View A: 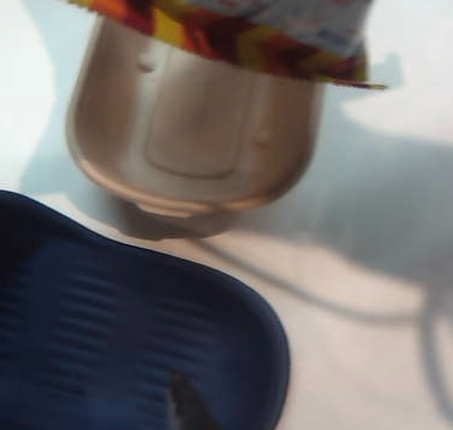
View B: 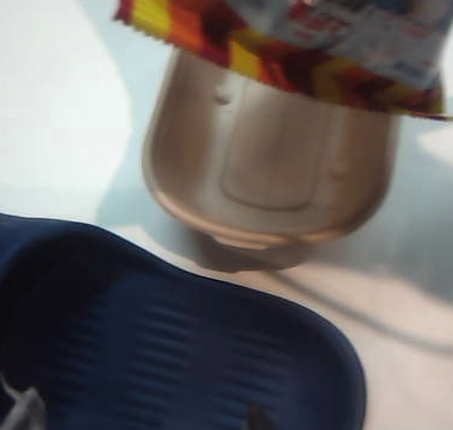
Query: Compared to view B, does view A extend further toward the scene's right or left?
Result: Right.
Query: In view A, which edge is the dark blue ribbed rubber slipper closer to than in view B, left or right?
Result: Left.
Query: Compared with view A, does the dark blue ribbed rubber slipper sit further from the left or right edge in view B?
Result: Left.
